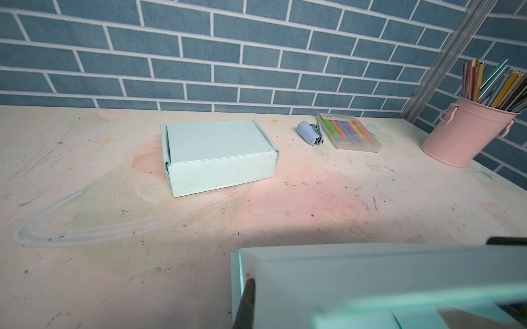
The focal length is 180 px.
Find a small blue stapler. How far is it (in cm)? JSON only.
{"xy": [310, 132], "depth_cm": 38.4}
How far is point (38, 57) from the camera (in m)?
0.343
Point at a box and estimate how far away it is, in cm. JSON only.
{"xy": [216, 154], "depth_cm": 24.7}
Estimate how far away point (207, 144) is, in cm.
26.1
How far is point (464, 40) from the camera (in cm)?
50.1
